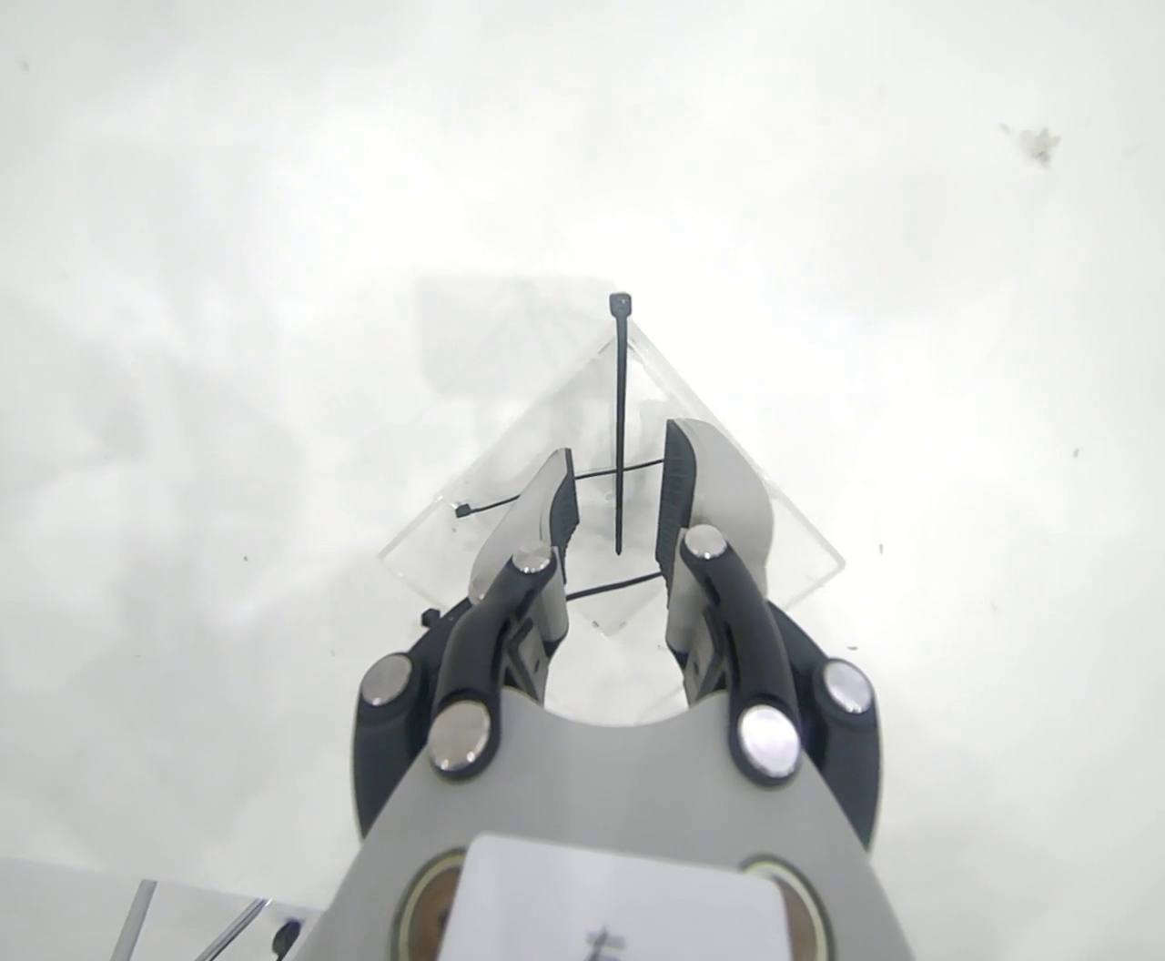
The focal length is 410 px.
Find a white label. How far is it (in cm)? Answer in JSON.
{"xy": [528, 899], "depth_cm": 4.5}
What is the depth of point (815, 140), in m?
0.13
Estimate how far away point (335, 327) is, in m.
0.13
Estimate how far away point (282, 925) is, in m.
0.20
